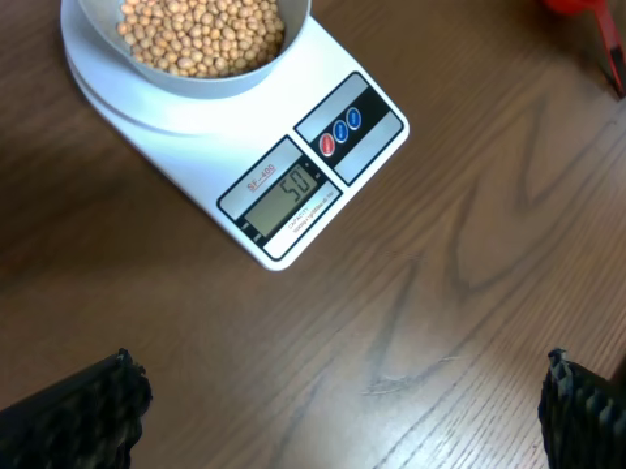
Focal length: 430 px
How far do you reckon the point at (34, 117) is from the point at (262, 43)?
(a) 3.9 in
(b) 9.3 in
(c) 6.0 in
(c) 6.0 in
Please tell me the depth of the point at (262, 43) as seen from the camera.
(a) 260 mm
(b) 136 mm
(a) 260 mm
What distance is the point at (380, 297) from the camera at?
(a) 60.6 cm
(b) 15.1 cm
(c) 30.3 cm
(c) 30.3 cm
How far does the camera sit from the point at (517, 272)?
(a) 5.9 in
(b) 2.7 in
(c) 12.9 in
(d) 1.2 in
(c) 12.9 in
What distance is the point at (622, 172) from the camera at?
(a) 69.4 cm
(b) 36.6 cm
(b) 36.6 cm
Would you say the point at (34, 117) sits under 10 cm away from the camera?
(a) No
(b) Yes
(a) No
